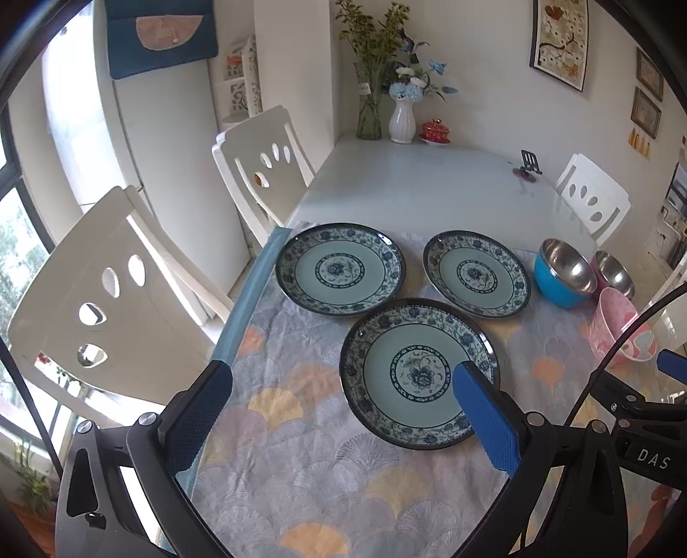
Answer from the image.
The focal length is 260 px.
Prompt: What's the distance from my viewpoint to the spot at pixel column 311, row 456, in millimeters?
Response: 208 millimeters

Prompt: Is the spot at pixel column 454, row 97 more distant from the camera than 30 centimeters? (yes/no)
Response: yes

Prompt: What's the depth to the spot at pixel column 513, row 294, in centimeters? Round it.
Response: 33 centimeters

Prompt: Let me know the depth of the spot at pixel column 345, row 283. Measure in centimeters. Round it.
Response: 35 centimeters

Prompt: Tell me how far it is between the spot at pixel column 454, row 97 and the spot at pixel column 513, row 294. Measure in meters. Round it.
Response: 0.80 meters

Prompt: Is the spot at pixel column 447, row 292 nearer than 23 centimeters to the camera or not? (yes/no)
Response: no

